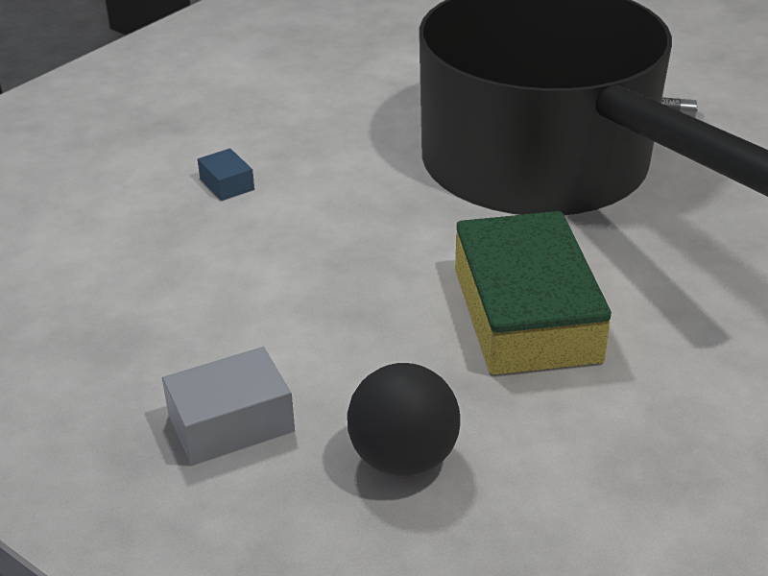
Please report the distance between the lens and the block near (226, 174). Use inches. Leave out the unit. 30.4
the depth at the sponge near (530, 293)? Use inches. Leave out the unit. 24.7
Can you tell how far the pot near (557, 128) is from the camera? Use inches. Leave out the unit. 28.0
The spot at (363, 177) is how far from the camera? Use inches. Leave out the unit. 31.4
